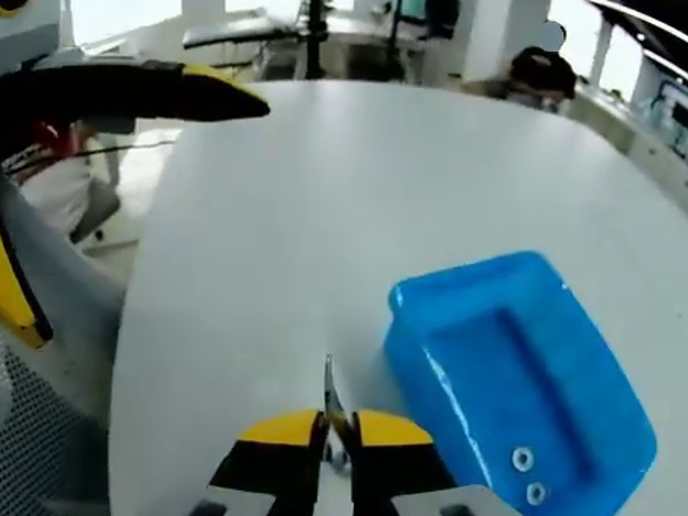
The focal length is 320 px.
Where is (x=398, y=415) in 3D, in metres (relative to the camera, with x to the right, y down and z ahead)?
(0.031, 0.089, 0.165)

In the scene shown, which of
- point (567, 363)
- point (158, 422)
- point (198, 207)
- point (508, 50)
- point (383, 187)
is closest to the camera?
point (158, 422)

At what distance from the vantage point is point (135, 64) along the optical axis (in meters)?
0.108

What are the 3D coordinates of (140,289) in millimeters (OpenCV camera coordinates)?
(-150, 23, 203)

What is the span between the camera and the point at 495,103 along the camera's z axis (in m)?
0.696

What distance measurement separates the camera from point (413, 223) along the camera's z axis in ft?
0.947

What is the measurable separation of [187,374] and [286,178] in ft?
0.718

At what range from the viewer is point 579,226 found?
0.332 metres

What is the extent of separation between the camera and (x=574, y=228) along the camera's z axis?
0.327 meters

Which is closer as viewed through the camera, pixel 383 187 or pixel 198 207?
pixel 198 207

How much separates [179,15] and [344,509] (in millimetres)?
4441

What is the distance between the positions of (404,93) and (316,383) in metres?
0.625

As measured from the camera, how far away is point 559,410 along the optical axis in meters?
0.163

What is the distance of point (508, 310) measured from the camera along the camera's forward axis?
0.216 m

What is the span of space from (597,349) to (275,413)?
0.640 feet

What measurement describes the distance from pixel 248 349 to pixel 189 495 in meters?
0.096

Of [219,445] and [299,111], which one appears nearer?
[219,445]

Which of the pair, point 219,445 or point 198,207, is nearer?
point 219,445

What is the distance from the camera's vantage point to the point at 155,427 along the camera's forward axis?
0.139m

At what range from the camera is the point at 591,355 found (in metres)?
0.150

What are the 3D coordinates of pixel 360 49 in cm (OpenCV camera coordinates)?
(14.6, -166.0, 217.2)

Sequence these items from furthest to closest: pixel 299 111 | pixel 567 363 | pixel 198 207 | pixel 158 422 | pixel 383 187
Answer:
pixel 299 111
pixel 383 187
pixel 198 207
pixel 567 363
pixel 158 422

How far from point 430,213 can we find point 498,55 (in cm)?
388.9
